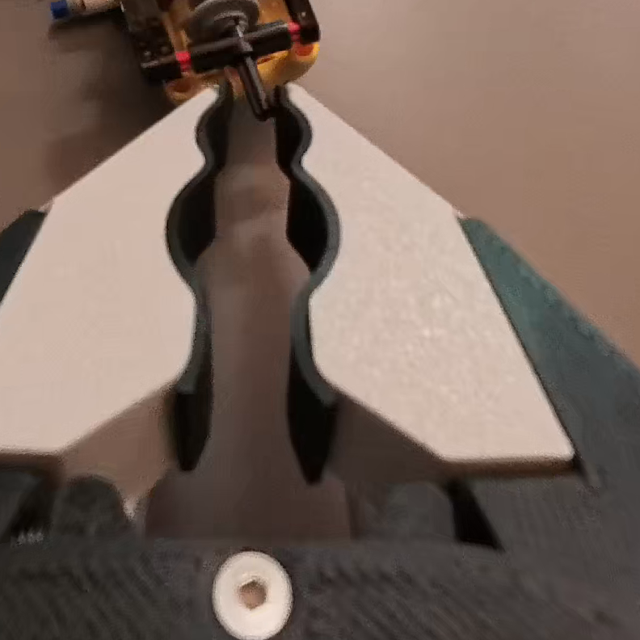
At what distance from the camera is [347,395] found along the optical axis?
7.5cm

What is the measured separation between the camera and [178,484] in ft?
0.52

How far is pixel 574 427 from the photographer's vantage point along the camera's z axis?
0.07 m

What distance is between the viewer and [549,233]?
0.582ft

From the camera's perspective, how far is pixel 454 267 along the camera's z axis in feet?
0.29

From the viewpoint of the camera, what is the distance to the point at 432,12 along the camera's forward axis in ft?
0.61
